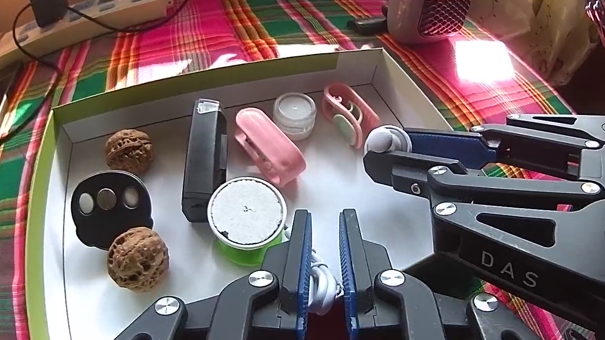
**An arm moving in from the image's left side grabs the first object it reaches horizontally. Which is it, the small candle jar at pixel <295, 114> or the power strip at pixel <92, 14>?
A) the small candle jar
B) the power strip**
B

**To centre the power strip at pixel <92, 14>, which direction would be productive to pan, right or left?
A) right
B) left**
B

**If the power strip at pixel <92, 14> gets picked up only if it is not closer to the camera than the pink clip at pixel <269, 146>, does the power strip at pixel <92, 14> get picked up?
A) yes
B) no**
A

